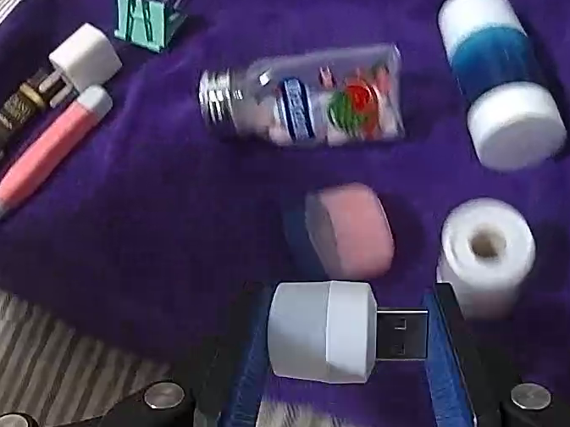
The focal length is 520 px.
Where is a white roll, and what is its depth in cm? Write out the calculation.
Location: (485, 236)
Endpoints: (440, 254), (532, 265)
Size in pixels = √((532 - 440)² + (265 - 254)²) = 93 px
True size ≈ 2.9 cm
Depth = focal length × true size / size in pixels = 520 × 2.9 / 93 = 16.2 cm
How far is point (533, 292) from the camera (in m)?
0.173
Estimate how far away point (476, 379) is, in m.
0.082
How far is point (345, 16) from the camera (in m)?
0.261
